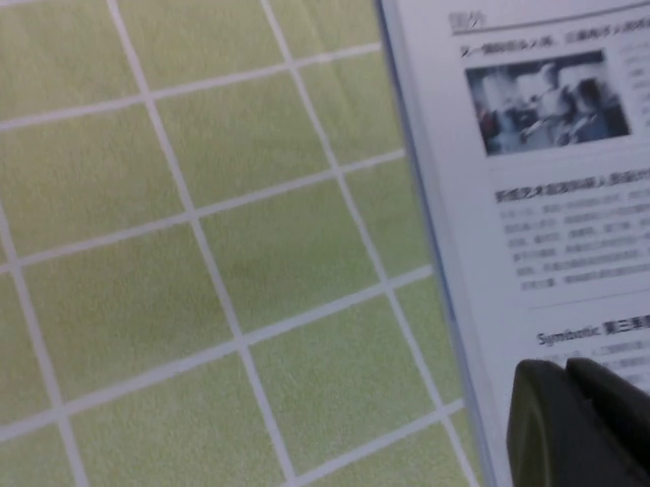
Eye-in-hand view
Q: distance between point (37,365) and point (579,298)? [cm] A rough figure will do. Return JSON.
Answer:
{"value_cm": 19}
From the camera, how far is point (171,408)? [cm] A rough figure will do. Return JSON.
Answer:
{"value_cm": 19}
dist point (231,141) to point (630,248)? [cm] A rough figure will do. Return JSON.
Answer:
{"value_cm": 16}
